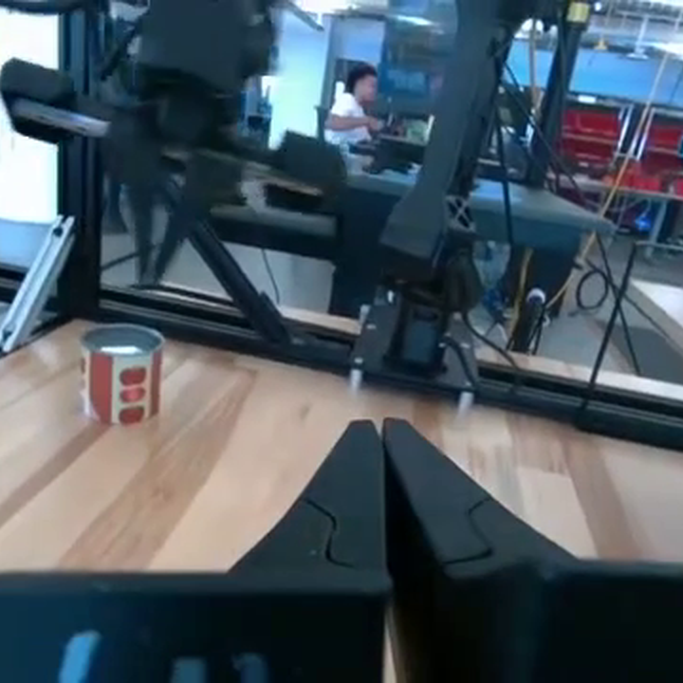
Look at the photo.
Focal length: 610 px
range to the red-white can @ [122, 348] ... 47.8 cm
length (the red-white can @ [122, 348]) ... 8.1 cm
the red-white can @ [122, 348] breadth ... 5.6 cm
